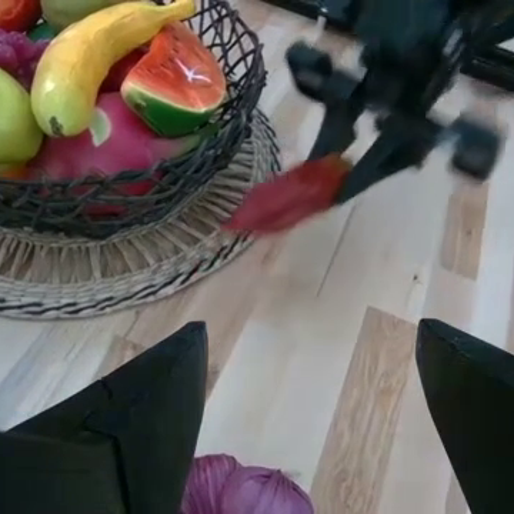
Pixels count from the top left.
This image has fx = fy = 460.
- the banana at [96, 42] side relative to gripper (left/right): left
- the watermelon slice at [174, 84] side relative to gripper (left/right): left
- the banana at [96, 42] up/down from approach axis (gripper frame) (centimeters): up 9
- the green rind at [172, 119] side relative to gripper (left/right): left
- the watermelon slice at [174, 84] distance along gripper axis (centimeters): 27
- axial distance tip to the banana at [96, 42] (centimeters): 25
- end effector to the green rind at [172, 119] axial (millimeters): 258
